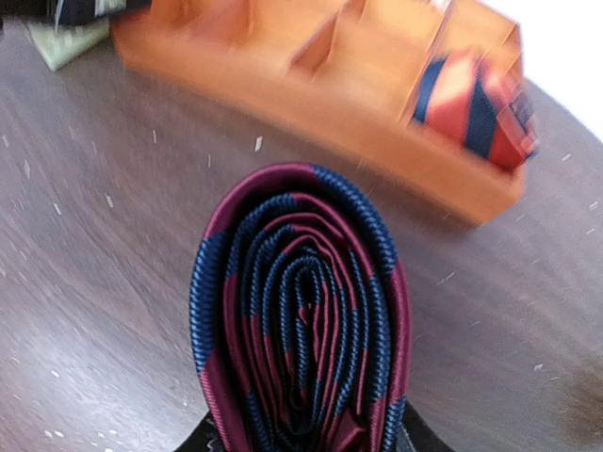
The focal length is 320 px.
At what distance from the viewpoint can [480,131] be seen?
17.0 centimetres

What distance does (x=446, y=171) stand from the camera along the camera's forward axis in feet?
0.63

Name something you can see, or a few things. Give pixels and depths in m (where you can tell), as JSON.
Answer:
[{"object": "orange tray", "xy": [311, 89], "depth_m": 0.191}, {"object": "tightly coiled maroon-and-blue tie", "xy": [301, 312]}, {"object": "red-and-blue coil", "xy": [480, 104], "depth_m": 0.161}]

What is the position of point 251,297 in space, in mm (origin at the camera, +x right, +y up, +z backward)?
(-14, -18, -78)

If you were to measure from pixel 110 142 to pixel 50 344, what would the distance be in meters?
0.16

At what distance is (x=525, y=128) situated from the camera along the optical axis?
16.0 centimetres

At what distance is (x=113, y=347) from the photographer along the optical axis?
0.16m

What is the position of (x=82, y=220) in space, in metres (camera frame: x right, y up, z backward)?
(-0.158, 0.002, -0.189)

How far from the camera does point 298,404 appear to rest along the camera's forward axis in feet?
0.25

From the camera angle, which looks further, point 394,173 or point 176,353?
point 394,173

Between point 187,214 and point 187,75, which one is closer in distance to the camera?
point 187,214

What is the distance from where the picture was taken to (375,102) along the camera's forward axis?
0.24 meters

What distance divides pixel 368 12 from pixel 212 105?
0.18 meters

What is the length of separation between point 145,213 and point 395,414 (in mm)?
190

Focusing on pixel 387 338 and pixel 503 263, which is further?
pixel 503 263

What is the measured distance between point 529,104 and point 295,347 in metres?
0.36

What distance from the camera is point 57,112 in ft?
0.72

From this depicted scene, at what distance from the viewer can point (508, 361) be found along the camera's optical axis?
17.9 cm
